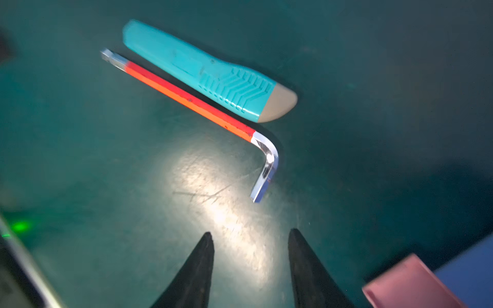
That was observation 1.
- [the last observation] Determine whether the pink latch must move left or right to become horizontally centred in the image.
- left
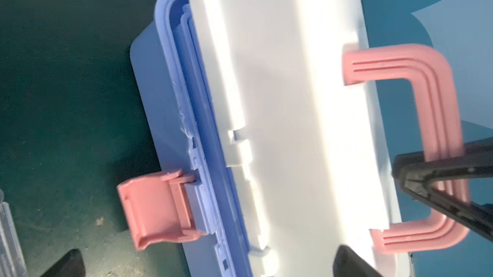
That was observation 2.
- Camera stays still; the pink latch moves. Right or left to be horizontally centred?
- right
